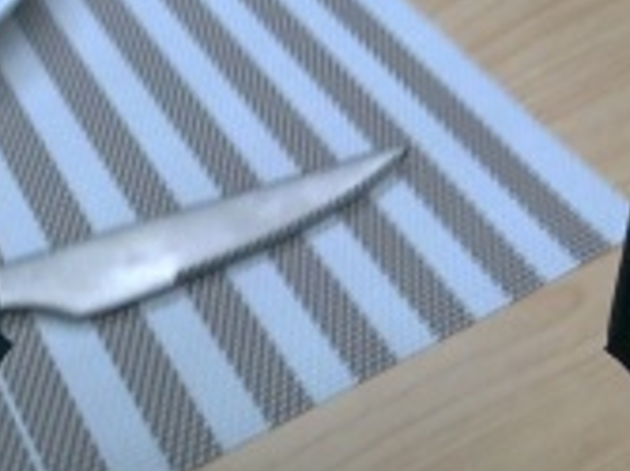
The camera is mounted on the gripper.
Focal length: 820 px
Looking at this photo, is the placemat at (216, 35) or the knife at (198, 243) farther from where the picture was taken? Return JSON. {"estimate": "placemat"}
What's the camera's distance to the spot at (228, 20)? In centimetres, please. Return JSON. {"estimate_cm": 25.9}
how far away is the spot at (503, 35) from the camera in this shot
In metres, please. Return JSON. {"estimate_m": 0.268}
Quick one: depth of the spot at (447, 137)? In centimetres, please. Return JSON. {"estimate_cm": 23.6}
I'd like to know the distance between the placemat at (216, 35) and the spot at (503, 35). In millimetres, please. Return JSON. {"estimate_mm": 92}
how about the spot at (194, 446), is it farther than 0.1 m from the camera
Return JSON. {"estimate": true}
